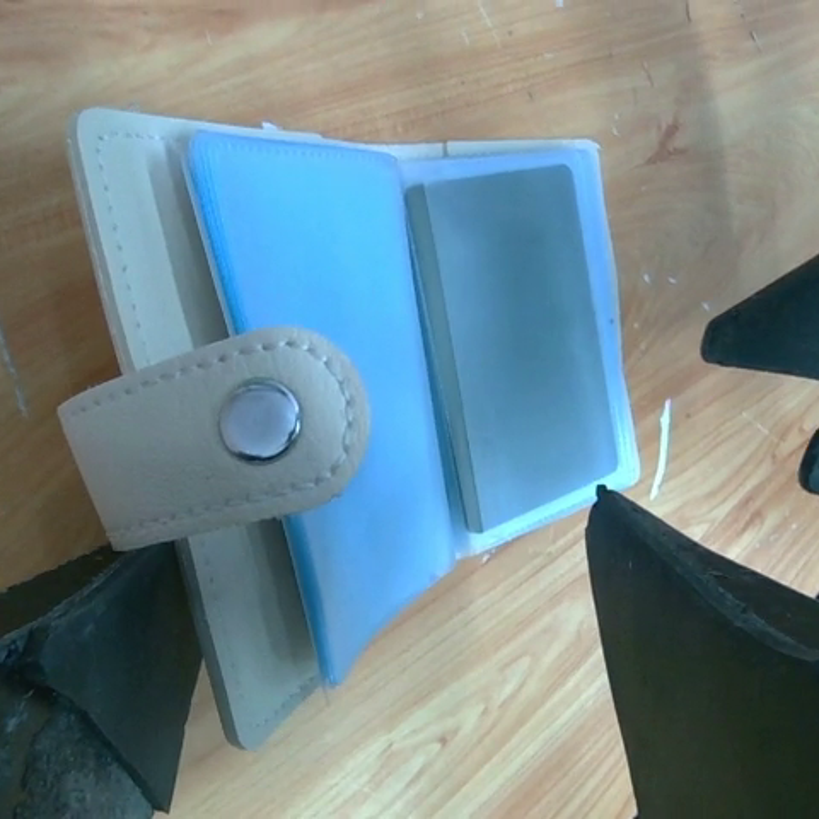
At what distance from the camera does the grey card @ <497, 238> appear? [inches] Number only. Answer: 7.1
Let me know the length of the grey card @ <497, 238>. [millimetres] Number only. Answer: 85
